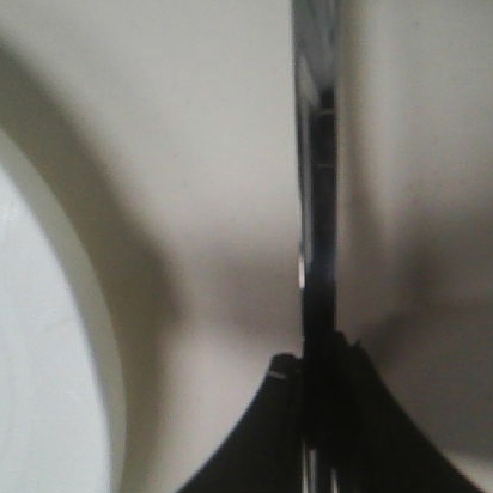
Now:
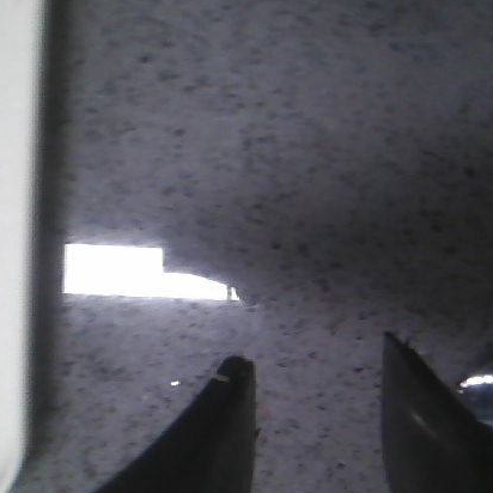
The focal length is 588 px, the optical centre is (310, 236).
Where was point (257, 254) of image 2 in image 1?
out of view
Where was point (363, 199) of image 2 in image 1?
out of view
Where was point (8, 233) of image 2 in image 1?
out of view
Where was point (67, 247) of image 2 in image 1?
out of view
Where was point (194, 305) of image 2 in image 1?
out of view
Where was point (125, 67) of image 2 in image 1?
out of view
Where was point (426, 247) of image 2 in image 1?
out of view
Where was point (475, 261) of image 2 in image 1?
out of view
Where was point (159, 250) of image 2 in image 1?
out of view
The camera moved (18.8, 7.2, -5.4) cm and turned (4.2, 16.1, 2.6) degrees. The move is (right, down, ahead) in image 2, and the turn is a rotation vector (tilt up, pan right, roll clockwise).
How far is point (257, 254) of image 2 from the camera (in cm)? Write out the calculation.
Same point in image 1: out of view, so can't triangulate
Estimated depth: about 19.5 cm
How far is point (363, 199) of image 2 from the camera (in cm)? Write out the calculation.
Same point in image 1: out of view, so can't triangulate
Estimated depth: about 19.3 cm
